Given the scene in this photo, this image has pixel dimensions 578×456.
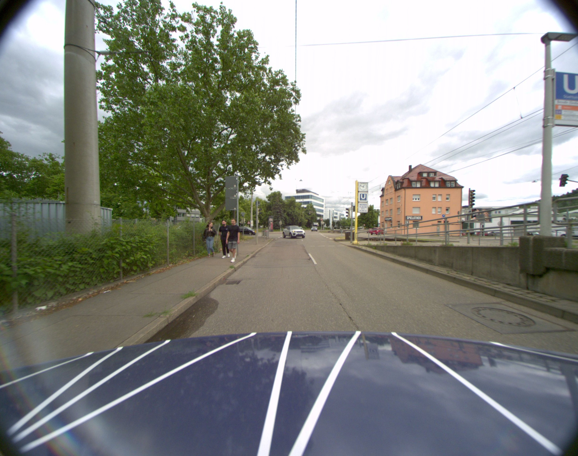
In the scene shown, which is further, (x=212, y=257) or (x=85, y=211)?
(x=212, y=257)

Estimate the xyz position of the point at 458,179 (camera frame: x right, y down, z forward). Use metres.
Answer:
(40.83, -12.40, 49.24)

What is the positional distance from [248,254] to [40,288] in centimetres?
830

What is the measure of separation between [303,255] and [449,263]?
6.19 m

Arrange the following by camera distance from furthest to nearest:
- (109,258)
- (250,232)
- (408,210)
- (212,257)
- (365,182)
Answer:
(408,210)
(250,232)
(365,182)
(212,257)
(109,258)

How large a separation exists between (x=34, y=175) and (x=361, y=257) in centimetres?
6553

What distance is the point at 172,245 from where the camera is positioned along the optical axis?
770 centimetres

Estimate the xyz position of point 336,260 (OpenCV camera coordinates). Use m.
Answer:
(2.07, 1.36, 9.03)

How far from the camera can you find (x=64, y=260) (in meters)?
3.98

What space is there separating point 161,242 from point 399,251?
9282mm

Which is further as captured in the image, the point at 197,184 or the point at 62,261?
the point at 197,184

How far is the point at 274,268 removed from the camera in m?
8.17

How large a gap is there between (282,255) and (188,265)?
16.5 feet

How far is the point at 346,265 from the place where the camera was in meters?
8.01

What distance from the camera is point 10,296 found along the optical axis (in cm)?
297

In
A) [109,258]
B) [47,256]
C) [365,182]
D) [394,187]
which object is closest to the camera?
[47,256]

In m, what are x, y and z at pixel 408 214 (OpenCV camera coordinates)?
(29.39, -3.93, 50.54)

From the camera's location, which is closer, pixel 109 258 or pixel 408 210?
pixel 109 258

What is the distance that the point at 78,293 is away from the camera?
14.0 feet

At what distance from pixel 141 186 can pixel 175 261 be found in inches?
536

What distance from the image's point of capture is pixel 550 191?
12.2 feet

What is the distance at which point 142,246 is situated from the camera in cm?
591

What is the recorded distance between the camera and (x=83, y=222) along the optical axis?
195 inches
